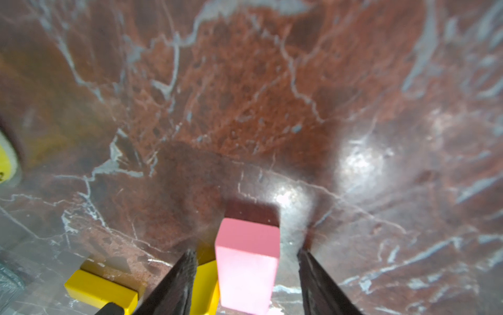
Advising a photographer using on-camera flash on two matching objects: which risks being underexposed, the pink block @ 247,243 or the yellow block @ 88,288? the yellow block
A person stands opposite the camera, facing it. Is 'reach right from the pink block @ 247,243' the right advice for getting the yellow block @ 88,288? yes
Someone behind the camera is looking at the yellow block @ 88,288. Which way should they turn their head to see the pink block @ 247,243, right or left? right
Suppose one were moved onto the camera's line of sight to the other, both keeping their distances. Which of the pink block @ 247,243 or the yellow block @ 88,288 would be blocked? the yellow block
